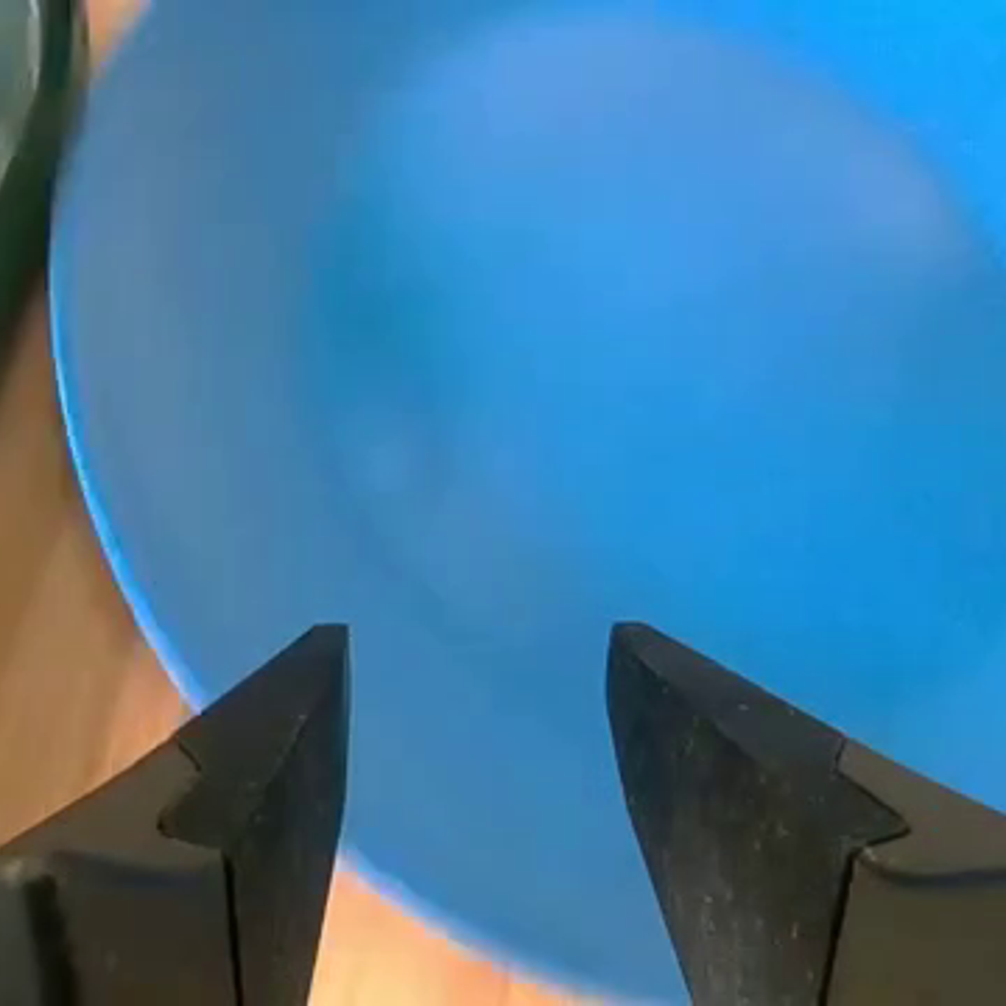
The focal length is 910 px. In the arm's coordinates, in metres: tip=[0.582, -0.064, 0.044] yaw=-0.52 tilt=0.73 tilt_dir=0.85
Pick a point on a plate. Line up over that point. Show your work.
Plate: at (683, 364)
Going straight down, the gripper lands at: (431, 713)
Error right in the picture ≈ 0.052 m
Error up in the picture ≈ 0.069 m
Picture right, in the arm's axes = (cos(yaw), sin(yaw)) = (cos(-0.52), sin(-0.52)) = (0.868, -0.497)
Picture up, in the arm's axes = (-sin(yaw), cos(yaw)) = (0.497, 0.868)
Move = error right * picture right + error up * picture up = 0.052 * (0.868, -0.497) + 0.069 * (0.497, 0.868) = (0.079, 0.034) m
New position = tip + move = (0.582, -0.064) + (0.079, 0.034) = (0.661, -0.030) m
Distance to move = sqrt(0.079^2 + 0.034^2) = 0.086 m
Lined up to begin with (within 0.02 m)? 0.086 >= 0.02, so no
